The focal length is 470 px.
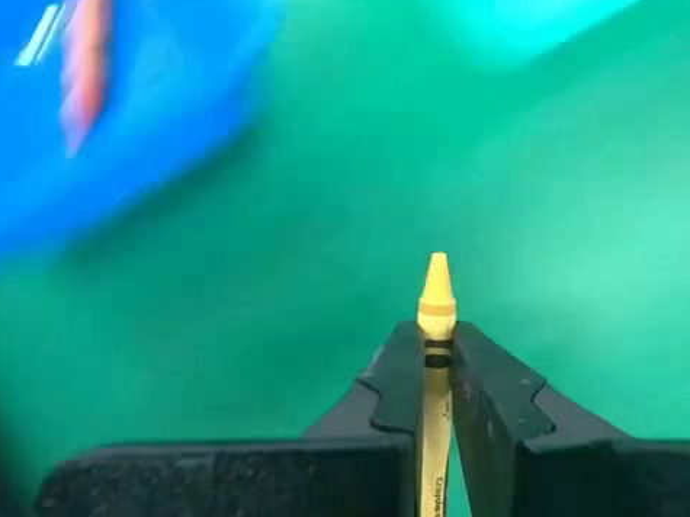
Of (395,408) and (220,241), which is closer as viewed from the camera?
(395,408)

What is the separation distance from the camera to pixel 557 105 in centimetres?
16.0

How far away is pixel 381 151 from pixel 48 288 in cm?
12.3

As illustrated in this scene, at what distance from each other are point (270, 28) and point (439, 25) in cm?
6.0

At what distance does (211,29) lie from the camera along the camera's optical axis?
172 millimetres

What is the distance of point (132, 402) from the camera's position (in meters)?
0.166

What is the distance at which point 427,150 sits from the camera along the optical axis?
0.536 feet

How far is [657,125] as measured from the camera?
0.514 feet

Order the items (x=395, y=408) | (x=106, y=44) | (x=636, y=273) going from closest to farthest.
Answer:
1. (x=395, y=408)
2. (x=636, y=273)
3. (x=106, y=44)

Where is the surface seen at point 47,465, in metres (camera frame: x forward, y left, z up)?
(0.167, 0.099, -0.069)

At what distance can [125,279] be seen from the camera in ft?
0.555

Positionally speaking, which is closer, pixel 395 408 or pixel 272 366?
pixel 395 408

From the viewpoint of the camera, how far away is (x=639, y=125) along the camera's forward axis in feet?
0.516

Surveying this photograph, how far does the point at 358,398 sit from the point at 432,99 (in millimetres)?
126

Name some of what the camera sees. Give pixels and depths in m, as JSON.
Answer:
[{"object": "yellow crayon", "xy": [433, 292], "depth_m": 0.099}, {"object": "reddish crayon", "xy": [86, 61], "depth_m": 0.173}]

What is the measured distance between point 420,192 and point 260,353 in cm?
7.8

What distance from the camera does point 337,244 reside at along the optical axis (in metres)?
0.164

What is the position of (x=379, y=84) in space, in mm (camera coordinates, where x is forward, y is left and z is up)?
(166, -13, 61)
